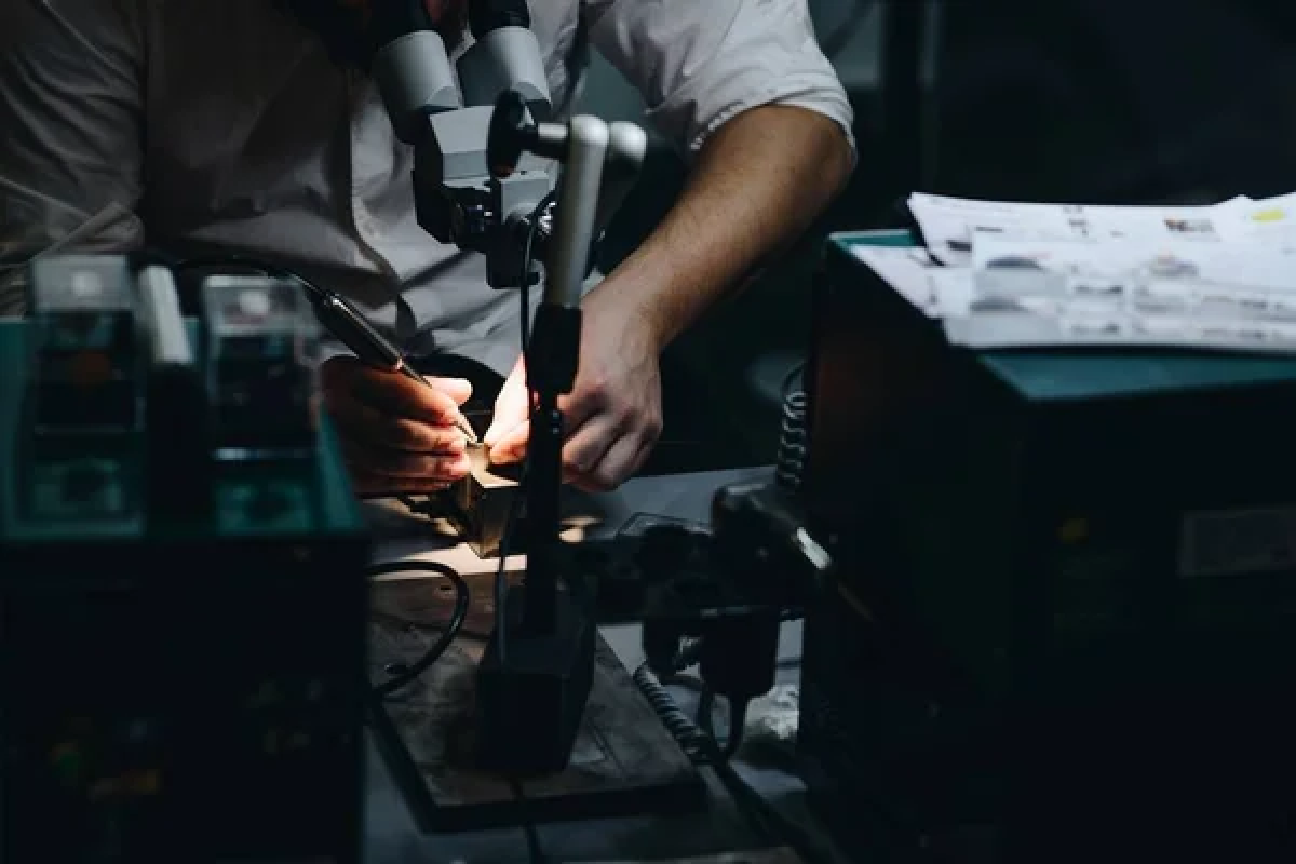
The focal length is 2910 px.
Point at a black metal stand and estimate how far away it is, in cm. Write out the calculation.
Position in the image: (543, 610)
Endpoints: (521, 774), (560, 307)
Size in the image = √((560 − 521)² + (774 − 307)²) = 469 px
Actual size ≈ 31.4 cm
Distance = focal length × actual size / size in the image = 2910 × 31.4 / 469 = 194.8 cm
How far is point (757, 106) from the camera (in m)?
2.90
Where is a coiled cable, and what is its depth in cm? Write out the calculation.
Position in the image: (791, 435)
Endpoints: (789, 491), (800, 363)
Size in the image = √((800 − 789)² + (491 − 363)²) = 128 px
Actual size ≈ 9.7 cm
Distance = focal length × actual size / size in the image = 2910 × 9.7 / 128 = 220.5 cm
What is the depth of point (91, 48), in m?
2.66
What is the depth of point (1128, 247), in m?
2.02
